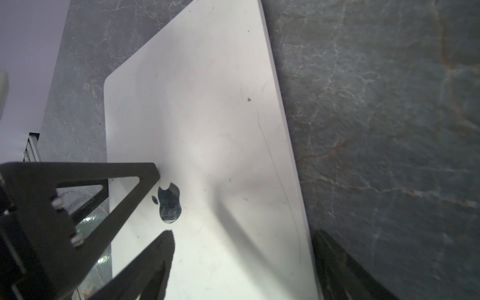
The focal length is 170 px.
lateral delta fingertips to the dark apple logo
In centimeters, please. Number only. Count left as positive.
6.3
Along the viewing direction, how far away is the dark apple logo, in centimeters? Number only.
14.7
